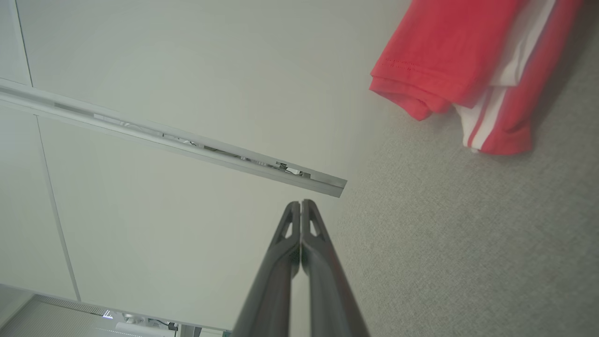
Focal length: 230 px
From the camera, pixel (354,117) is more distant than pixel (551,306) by 0.566 m.
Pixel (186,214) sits 0.813 m from the camera.
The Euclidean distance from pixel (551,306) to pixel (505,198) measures 0.068 m.
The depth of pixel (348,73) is 0.625 m.
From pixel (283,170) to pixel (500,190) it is 0.633 m.
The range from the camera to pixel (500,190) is 0.156 m.
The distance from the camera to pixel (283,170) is 0.756 m.
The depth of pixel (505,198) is 0.152 m.
